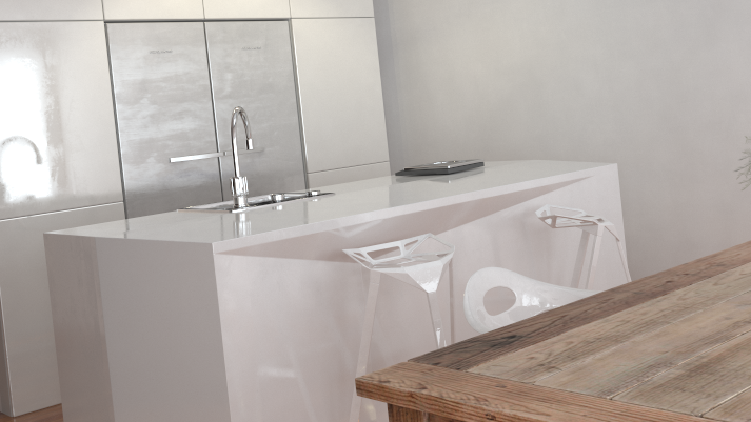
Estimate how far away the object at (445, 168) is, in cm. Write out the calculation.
Edges: (396, 174), (484, 163)
True size ≈ 43.1 cm
Size in the image = √((484 − 396)² + (174 − 163)²) = 89 px
Focal length ≈ 930 px
Depth = focal length × true size ÷ size in the image = 930 × 43.1 ÷ 89 = 450.4 cm
